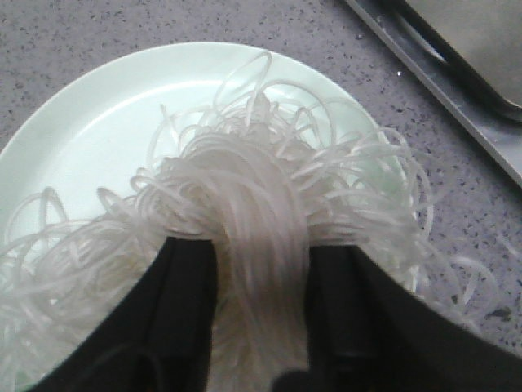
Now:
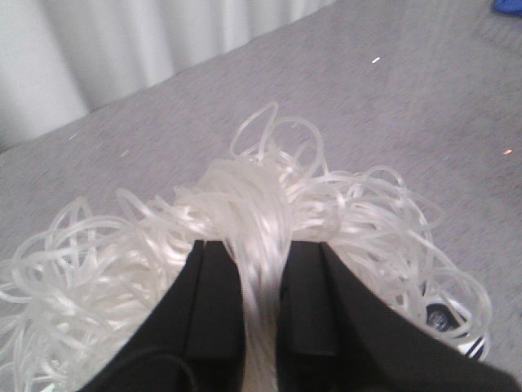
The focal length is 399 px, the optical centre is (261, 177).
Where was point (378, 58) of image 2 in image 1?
out of view
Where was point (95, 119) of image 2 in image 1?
out of view
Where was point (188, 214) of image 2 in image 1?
moved
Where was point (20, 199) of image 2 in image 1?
out of view
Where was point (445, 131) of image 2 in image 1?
out of view
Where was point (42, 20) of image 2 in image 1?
out of view
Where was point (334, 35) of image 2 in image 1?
out of view
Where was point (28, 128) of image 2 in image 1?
out of view
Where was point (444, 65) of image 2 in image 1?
out of view
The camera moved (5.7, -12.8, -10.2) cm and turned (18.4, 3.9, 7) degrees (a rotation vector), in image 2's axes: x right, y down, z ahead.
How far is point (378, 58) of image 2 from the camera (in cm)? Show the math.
Match in image 1: out of view, so can't triangulate
Estimated depth ≈ 60.2 cm
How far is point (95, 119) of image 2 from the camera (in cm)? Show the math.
Match in image 1: out of view, so can't triangulate
Estimated depth ≈ 52.9 cm
